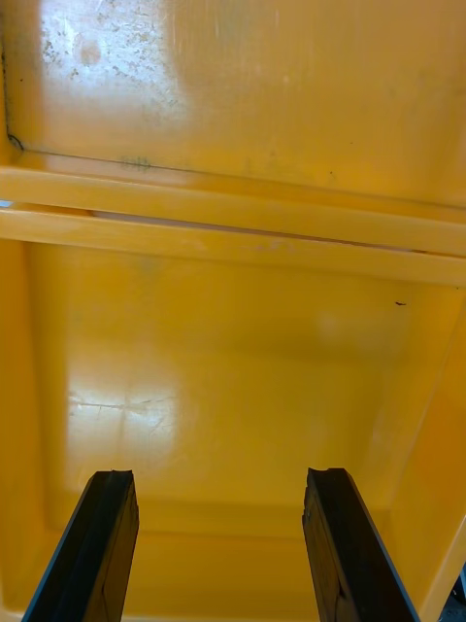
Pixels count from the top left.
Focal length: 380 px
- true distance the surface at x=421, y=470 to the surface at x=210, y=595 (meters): 0.198
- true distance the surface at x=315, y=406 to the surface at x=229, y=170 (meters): 0.186
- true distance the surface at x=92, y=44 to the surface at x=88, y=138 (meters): 0.048
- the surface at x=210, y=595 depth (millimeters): 307
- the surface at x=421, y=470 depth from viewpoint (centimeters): 29.9
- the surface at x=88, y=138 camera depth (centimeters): 22.3
